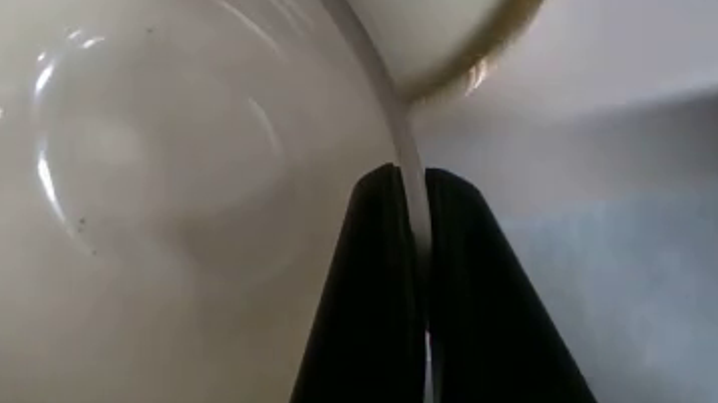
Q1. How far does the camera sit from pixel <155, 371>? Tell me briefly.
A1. 19.3 cm from the camera.

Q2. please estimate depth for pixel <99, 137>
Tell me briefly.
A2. 19.6 cm.

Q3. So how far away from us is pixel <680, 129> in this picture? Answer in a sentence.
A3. I'd estimate 44.9 cm.

